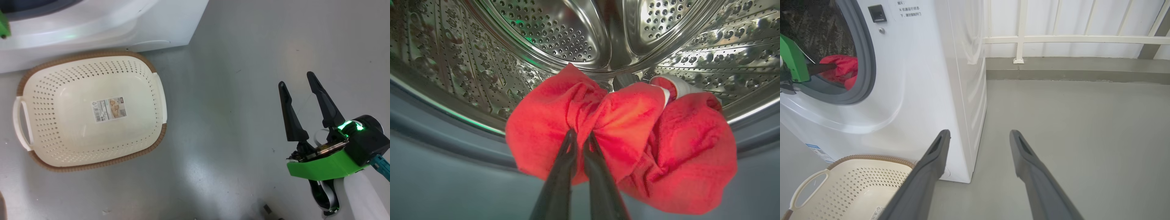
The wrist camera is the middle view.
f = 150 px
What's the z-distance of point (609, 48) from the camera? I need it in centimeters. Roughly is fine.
36 cm.
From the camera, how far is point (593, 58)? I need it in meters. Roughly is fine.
0.37 m.
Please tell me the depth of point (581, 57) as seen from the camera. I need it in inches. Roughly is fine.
15 in.
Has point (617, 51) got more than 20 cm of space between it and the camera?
Yes.
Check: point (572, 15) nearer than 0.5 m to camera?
Yes.
